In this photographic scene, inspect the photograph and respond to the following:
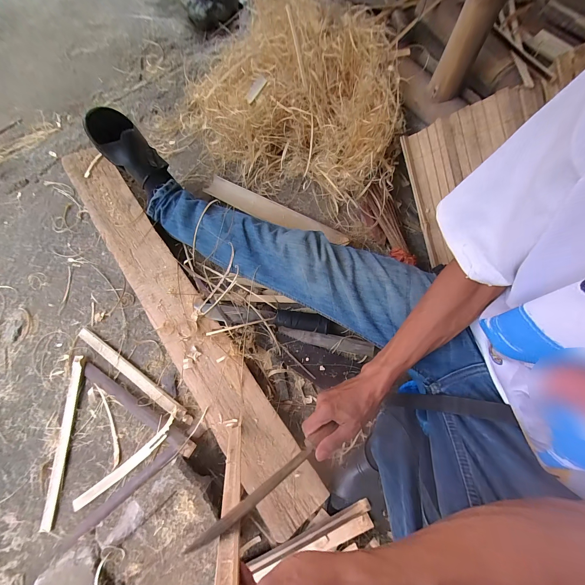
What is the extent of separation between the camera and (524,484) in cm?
29.3

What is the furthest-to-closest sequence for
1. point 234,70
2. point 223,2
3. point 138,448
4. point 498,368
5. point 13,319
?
point 223,2 > point 234,70 > point 13,319 > point 138,448 > point 498,368

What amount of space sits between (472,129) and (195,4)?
1.09m

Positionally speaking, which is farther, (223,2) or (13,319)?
(223,2)

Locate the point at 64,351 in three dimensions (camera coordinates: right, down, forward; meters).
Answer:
(-0.557, 0.145, 0.645)

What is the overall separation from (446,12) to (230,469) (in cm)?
116.9

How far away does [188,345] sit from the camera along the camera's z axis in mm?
597

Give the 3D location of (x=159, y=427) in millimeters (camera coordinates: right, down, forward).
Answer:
(-291, 293, 575)

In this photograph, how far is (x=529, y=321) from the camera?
244 mm

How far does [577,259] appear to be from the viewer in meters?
0.21

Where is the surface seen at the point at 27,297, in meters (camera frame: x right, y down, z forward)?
(-0.691, 0.014, 0.688)

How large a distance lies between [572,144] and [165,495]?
695mm

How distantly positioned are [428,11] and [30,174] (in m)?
1.20

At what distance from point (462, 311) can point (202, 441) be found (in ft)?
1.88

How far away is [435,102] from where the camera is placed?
0.65 metres

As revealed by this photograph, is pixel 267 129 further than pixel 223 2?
No

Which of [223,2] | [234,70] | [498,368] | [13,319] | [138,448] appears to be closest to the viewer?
[498,368]

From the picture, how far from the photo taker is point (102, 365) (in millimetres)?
632

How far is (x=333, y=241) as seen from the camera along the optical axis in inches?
28.06

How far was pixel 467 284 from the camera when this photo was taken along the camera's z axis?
351 millimetres

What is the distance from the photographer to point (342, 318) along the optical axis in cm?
50.0

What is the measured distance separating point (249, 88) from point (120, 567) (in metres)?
1.07
